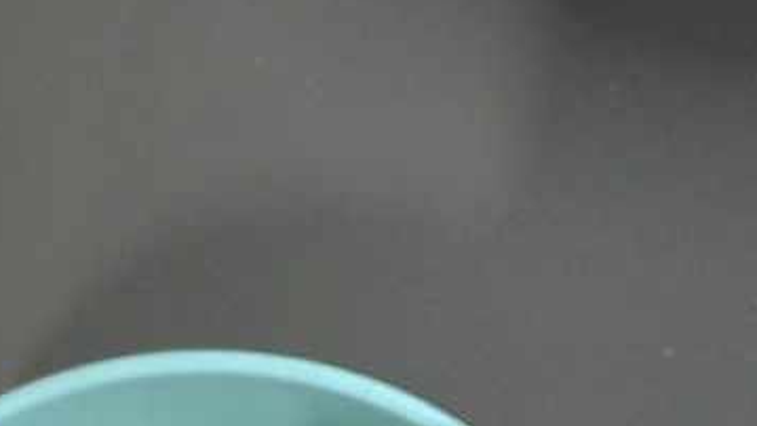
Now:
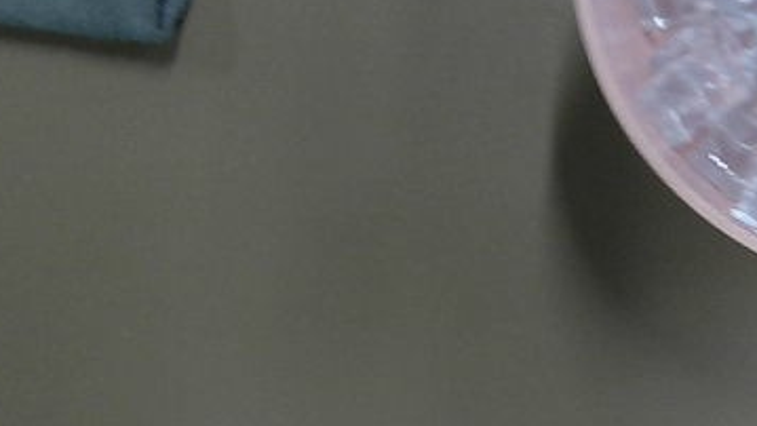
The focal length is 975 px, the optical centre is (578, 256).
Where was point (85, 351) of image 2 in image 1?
out of view
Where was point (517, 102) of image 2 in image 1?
out of view
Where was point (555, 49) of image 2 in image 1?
out of view
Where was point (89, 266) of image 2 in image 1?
out of view
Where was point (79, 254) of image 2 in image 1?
out of view
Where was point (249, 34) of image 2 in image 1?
out of view
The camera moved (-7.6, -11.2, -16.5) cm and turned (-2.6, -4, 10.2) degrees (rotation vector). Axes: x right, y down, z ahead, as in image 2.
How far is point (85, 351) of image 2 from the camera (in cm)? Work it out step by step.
Same point in image 1: out of view, so can't triangulate
Estimated depth ≈ 37.4 cm
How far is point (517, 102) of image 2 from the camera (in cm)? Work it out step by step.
Same point in image 1: out of view, so can't triangulate
Estimated depth ≈ 36.2 cm
